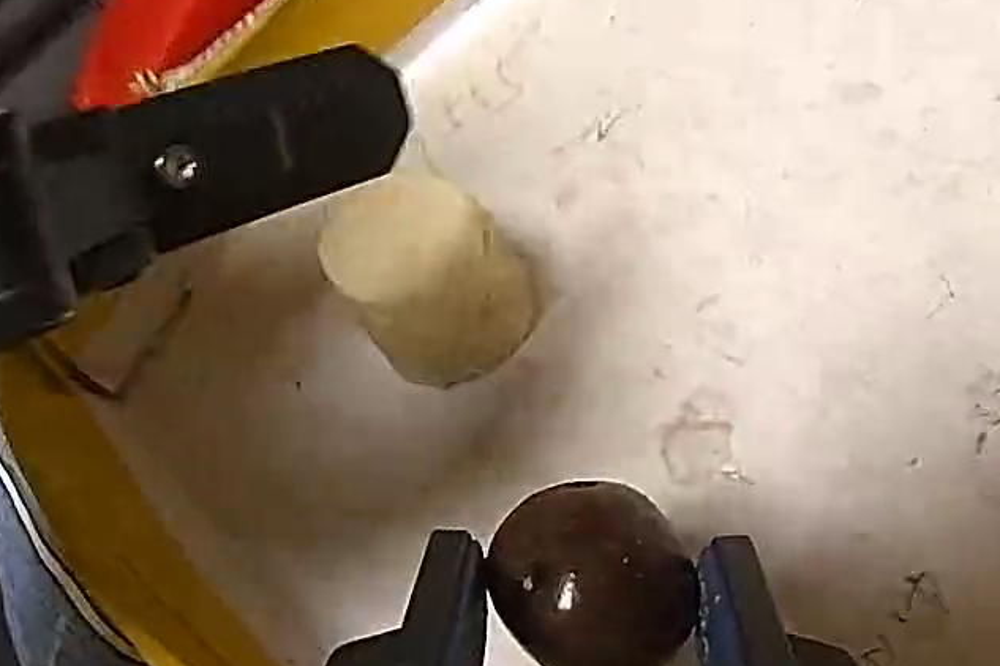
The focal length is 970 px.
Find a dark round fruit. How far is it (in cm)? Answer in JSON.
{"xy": [597, 619], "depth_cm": 11.1}
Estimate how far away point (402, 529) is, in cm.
18.0
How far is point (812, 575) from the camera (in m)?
0.151
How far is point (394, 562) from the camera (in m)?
0.176
